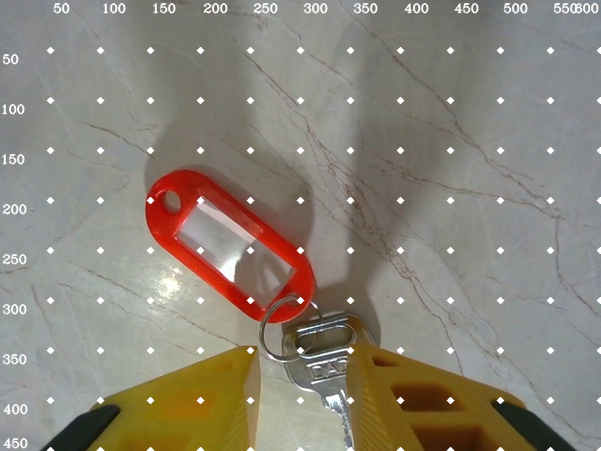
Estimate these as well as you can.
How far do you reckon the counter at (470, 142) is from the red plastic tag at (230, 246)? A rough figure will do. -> Approximately 6cm
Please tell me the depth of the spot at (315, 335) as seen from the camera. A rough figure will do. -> Approximately 10cm
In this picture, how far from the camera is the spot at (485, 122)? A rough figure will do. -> Approximately 8cm
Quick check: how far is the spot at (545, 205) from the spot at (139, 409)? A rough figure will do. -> Approximately 10cm
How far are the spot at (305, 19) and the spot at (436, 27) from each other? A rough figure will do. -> Approximately 3cm
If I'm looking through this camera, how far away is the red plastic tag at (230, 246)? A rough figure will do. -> Approximately 10cm
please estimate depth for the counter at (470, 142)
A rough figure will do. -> Approximately 9cm
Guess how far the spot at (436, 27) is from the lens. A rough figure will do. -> Approximately 8cm
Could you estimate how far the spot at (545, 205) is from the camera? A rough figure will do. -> Approximately 9cm
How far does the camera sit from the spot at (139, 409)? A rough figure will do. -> Approximately 6cm
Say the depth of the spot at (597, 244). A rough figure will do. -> Approximately 9cm
